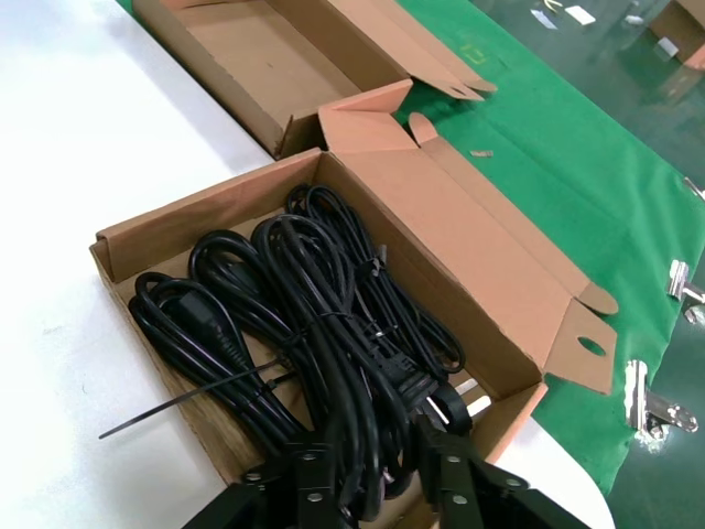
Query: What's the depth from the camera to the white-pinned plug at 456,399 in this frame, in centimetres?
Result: 27.2
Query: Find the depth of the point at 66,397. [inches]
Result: 9.6
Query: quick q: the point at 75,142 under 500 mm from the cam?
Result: yes
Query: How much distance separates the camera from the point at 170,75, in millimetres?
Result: 411
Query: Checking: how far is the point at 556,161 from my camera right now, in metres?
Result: 0.578
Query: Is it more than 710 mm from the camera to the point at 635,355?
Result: no
